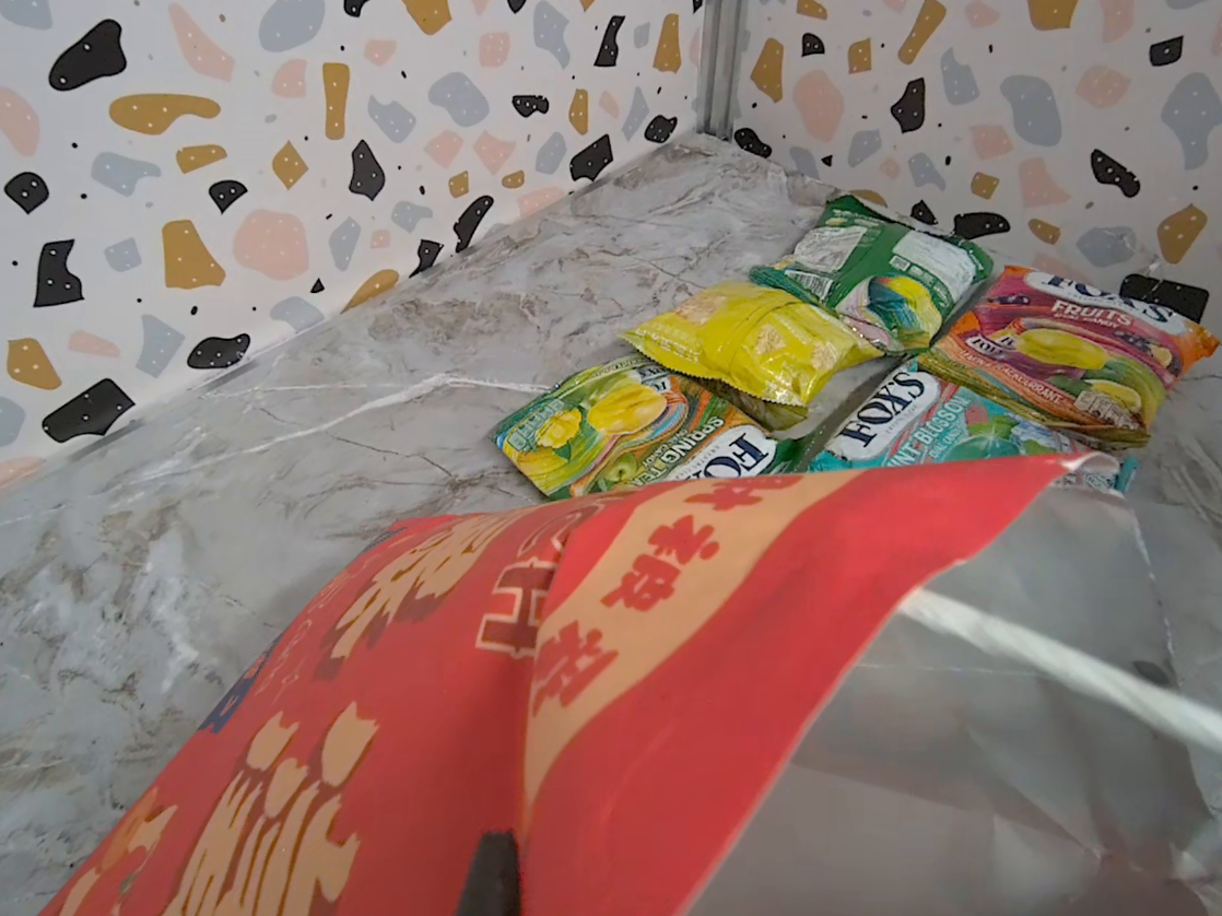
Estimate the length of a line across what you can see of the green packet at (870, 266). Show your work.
Actual span ≈ 12.7 cm
Edges: (806, 232), (955, 312)
Span in the image = sqrt((955 - 806)^2 + (312 - 232)^2) = 169 px
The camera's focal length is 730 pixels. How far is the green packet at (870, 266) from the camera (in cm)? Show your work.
Distance from the camera = focal length * actual span / span in the image = 730 * 12.7 / 169 = 54.9 cm
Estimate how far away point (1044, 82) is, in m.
0.567
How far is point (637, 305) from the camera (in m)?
0.574
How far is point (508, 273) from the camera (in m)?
0.609
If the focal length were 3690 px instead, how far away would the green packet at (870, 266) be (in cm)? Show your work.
Distance from the camera = focal length * actual span / span in the image = 3690 * 12.7 / 169 = 277.3 cm
